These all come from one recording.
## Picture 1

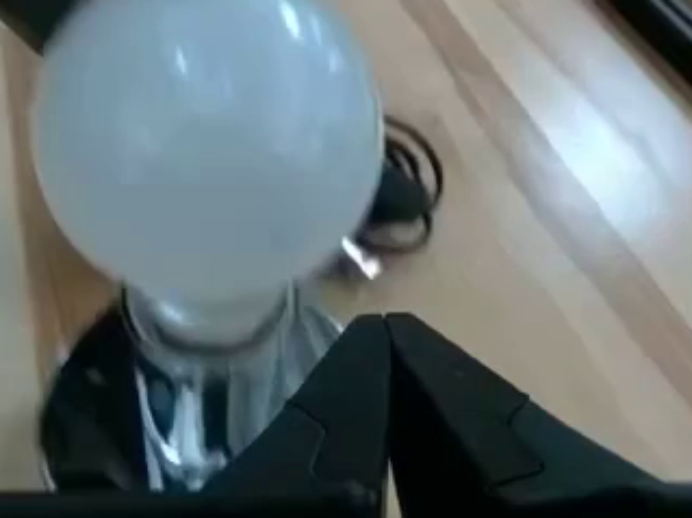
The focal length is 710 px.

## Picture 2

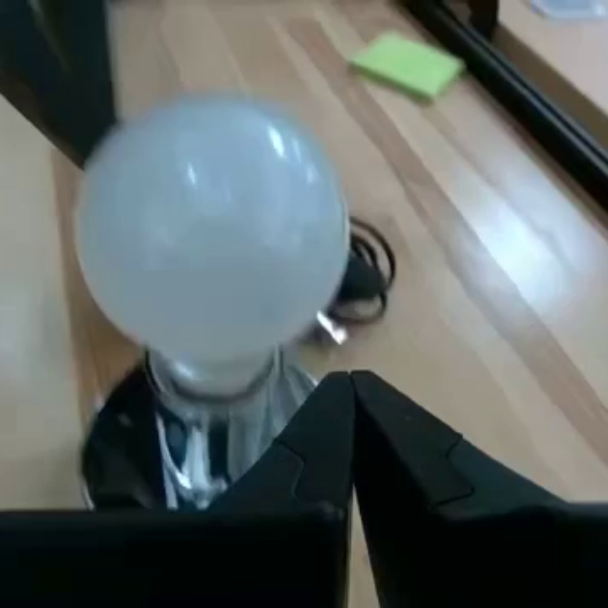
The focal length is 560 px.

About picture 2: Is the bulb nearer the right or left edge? Left.
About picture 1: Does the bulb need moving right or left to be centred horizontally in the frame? Right.
